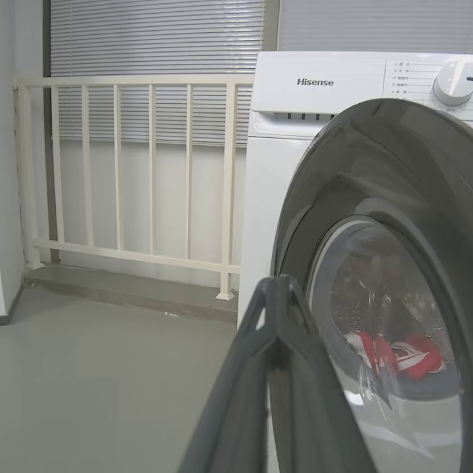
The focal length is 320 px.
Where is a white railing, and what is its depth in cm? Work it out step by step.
Pixel: (183, 263)
Endpoints: (134, 75), (134, 260)
Size in the image = 260 - 75 = 185 px
True size ~ 67.4 cm
Distance from the camera = focal length * true size / size in the image = 320 * 67.4 / 185 = 116.6 cm
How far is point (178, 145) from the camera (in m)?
1.162
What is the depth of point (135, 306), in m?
1.213
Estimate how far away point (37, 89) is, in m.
1.225
